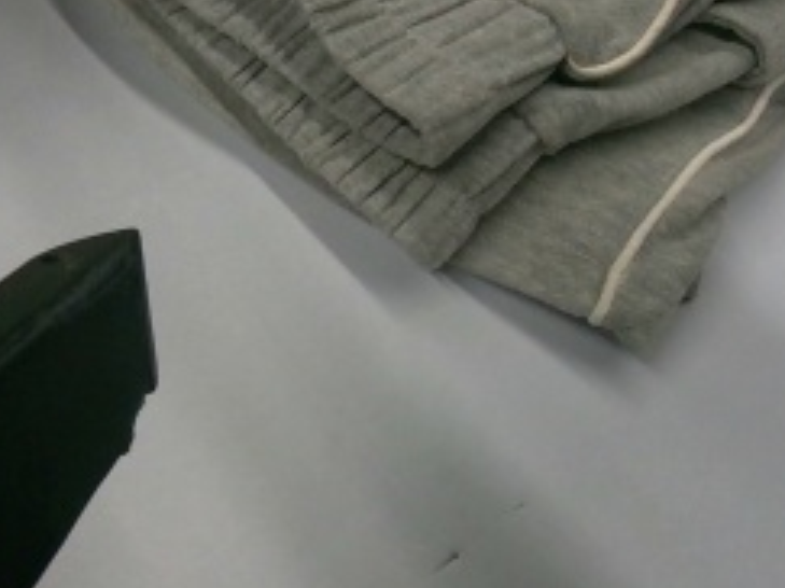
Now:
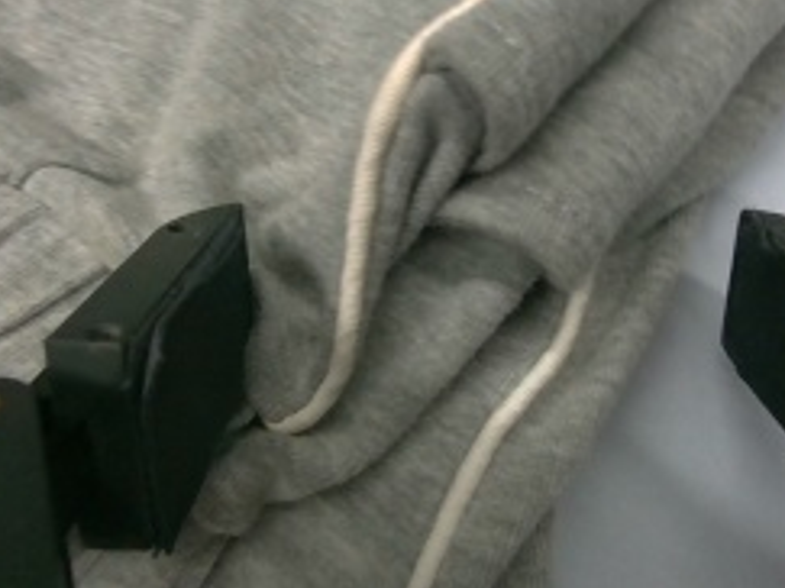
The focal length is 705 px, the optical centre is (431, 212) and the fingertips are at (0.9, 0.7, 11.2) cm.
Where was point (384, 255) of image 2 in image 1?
[683, 6]
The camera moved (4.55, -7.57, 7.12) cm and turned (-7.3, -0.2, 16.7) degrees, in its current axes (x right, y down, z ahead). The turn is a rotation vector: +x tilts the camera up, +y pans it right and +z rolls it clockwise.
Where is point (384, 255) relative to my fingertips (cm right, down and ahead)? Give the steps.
In image 1: (683, 6)
Lens distortion: small
Without the rotation = (683, 6) rotated by (7.3, 0.2, -16.7) degrees = (612, -164)
Parallax in y = -164 - 255 = -419 px
Pixels from centre = -164 - 212 = -376 px
Depth = (focal length * move down - pixels from centre * move ahead) / parallax = (705 * (-7.57) - (-376) * 7.12) / (-419) = (-5336.85 - (-2677.12)) / (-419) = -2659.73 / (-419) = 6.3 cm
Right of the camera = (x - centre x) * depth / focal length = (384 - 431) * 6.3 / 705 = -0.4 cm
Down from the camera = (y - centre y) * depth / focal length = (255 - 212) * 6.3 / 705 = 0.4 cm
From the fingertips = (right, down, depth) - fingertips = (-0.4, 0.4, 6.3) - (0.9, 0.7, 11.2) = (-1.3, -0.3, -4.9) cm
Between the fingers? maybe
